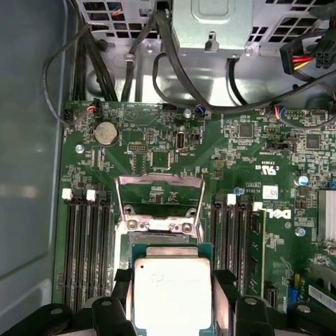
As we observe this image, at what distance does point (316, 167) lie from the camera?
0.802 feet

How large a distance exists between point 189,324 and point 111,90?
0.673 ft

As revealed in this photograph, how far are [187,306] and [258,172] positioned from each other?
0.454 feet

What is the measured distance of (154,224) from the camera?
0.766 feet

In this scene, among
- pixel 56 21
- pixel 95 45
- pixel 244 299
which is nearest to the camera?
pixel 244 299

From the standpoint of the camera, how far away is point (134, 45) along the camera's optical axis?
257mm

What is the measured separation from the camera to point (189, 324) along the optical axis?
14.5 centimetres

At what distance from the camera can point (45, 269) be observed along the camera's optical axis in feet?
0.73

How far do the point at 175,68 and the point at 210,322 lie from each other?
155mm

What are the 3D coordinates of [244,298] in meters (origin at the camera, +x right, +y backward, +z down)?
(0.030, -0.110, 0.052)

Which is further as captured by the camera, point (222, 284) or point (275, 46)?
point (275, 46)

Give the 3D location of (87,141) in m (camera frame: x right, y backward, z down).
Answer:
(-0.072, -0.245, -0.024)

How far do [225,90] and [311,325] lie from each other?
210 mm

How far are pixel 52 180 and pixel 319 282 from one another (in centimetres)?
22.3

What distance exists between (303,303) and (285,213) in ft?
0.47

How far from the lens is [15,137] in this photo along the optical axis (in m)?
0.17

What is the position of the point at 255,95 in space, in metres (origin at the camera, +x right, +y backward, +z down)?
(0.082, -0.262, -0.068)

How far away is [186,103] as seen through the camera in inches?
10.10

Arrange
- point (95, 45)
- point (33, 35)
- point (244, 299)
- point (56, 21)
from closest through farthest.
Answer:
point (244, 299) → point (33, 35) → point (56, 21) → point (95, 45)

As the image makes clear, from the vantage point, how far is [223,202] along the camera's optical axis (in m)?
0.24

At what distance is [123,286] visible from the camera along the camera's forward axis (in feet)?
0.42

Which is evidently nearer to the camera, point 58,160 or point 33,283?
point 33,283

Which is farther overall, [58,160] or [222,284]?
[58,160]
